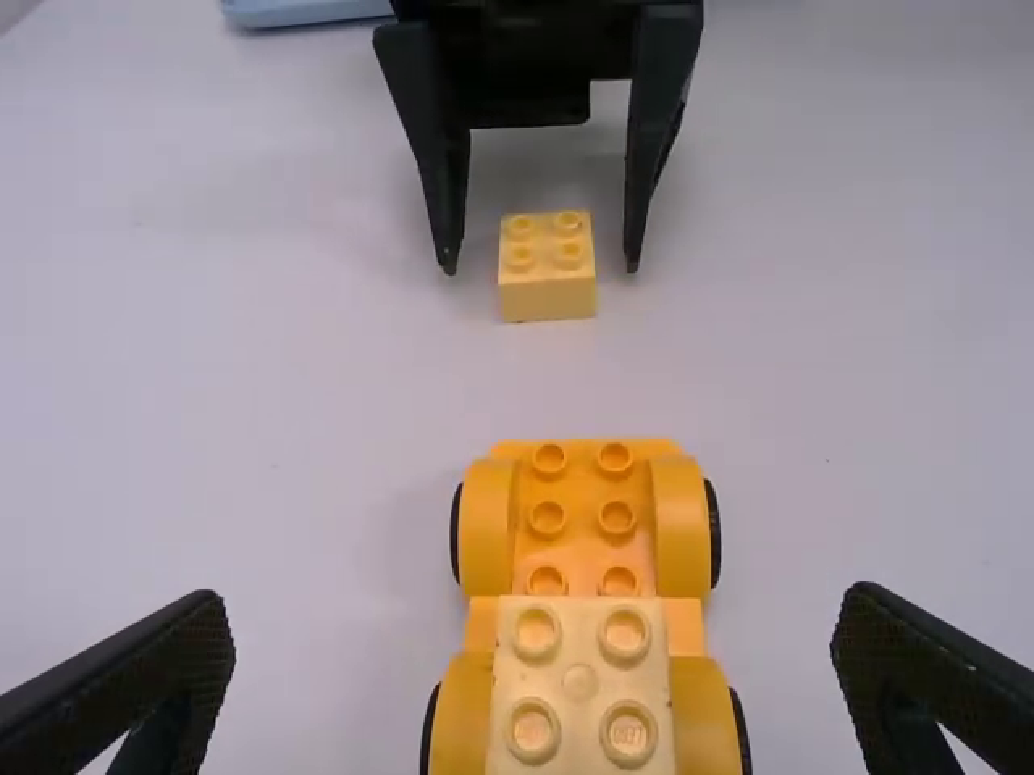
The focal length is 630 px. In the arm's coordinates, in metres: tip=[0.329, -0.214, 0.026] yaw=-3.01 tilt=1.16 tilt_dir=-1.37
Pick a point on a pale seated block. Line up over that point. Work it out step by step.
Pale seated block: at (580, 725)
Where the gripper would land: (554, 666)
Offset right in the picture ≈ 0.005 m
Offset up in the picture ≈ -0.010 m
Picture right, in the arm's axes = (cos(yaw), sin(yaw)) = (cos(-3.01), sin(-3.01)) = (-0.991, -0.131)
Picture up, in the arm's axes = (-sin(yaw), cos(yaw)) = (0.131, -0.991)
Move = offset right * picture right + offset up * picture up = 0.005 * (-0.991, -0.131) + (-0.010) * (0.131, -0.991) = (-0.006, 0.009) m
New position = tip + move = (0.329, -0.214) + (-0.006, 0.009) = (0.323, -0.205) m
Distance to move = sqrt((-0.006)^2 + 0.009^2) = 0.011 m
Lined up already (within 0.02 m)? 0.011 < 0.02, so yes
